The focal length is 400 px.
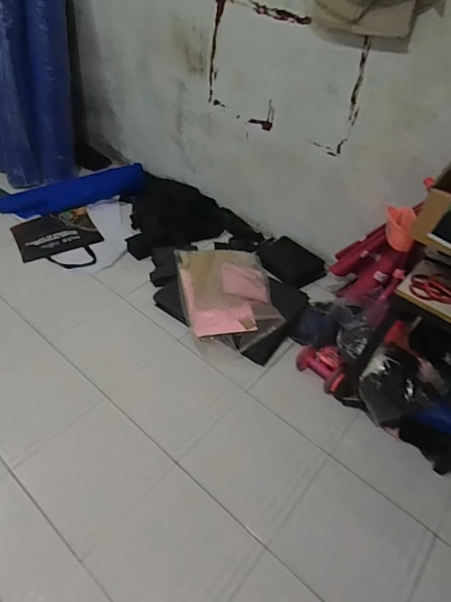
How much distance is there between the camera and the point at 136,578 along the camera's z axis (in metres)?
1.18

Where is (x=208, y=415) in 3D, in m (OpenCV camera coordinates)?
(-0.069, 0.475, 1.652)

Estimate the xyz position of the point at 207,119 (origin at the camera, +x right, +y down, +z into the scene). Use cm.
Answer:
(-9.7, -97.5, 213.1)

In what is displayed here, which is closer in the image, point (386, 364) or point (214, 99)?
point (386, 364)

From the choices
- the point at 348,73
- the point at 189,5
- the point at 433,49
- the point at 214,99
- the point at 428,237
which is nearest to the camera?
the point at 428,237

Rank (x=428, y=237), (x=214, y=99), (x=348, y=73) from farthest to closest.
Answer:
1. (x=214, y=99)
2. (x=348, y=73)
3. (x=428, y=237)

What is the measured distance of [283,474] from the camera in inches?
57.90

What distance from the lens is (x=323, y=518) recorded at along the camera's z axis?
4.465ft

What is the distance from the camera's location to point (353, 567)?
1273 millimetres

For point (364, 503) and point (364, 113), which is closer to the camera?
point (364, 503)

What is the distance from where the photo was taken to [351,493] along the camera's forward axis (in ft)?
4.56

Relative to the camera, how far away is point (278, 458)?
150.0 centimetres

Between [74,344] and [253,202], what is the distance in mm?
1261

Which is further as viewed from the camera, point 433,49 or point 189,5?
point 189,5

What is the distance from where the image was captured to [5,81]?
89.99 inches

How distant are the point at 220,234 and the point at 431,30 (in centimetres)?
135.0

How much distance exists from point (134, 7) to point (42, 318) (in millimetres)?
1617

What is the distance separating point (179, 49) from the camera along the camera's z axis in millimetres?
1986

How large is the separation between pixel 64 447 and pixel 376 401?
116.1cm

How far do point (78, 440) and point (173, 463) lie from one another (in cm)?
36.6

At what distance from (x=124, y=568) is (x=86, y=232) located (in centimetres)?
167.6

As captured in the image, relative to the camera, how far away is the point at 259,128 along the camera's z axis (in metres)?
2.01

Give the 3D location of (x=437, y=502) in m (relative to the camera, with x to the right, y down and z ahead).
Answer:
(0.777, 0.736, 1.454)
